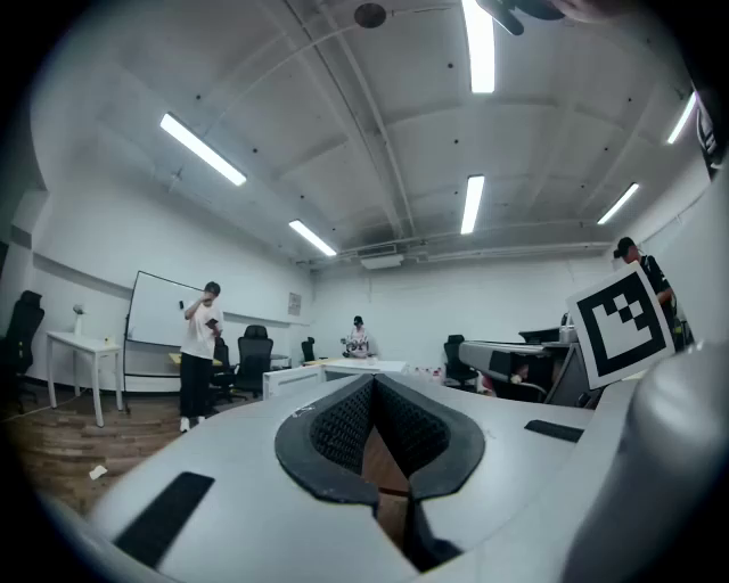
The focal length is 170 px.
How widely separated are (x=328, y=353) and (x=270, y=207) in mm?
3699

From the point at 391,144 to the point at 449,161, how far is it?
97.8 cm

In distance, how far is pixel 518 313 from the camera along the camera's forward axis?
119.50 inches

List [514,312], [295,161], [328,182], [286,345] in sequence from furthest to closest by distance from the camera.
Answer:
[286,345] → [514,312] → [328,182] → [295,161]

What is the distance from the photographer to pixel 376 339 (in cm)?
405.9

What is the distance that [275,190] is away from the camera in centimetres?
229.8

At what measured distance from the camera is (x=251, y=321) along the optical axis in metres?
3.199

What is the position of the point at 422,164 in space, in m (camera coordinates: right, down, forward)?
(0.847, -2.008, 2.311)

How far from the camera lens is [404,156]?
2193mm

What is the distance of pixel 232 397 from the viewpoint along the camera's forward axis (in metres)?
2.289

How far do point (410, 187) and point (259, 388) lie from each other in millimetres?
3878

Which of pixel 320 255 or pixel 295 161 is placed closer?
pixel 295 161

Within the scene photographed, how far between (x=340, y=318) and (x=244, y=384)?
292.9 cm

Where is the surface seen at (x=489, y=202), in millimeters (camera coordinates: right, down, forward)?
(2525, -1863, 2942)

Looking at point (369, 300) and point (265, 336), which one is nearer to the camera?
point (265, 336)

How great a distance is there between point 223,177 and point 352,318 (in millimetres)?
4015

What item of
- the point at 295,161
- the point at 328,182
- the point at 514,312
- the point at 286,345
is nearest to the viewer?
the point at 295,161

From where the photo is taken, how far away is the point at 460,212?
3327 millimetres

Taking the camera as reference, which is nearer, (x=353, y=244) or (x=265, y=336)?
(x=265, y=336)

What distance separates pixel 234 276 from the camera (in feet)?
9.408

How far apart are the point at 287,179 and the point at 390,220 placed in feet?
6.768

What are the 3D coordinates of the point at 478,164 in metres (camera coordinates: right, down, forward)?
(1.819, -2.088, 2.172)

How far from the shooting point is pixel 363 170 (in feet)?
7.734
